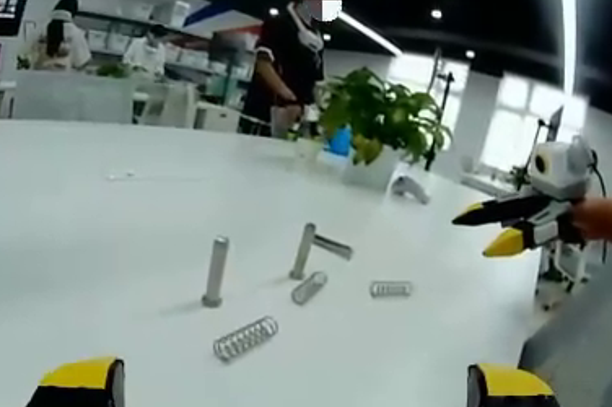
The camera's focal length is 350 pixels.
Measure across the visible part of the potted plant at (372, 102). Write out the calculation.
True span ≈ 27.2 cm
Edge pixels: (357, 71), (401, 158)
Span in pixels = sqrt((401 - 357)^2 + (158 - 71)^2) = 97 px
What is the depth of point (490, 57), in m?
4.316
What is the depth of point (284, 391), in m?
0.196
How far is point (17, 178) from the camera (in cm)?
37.5
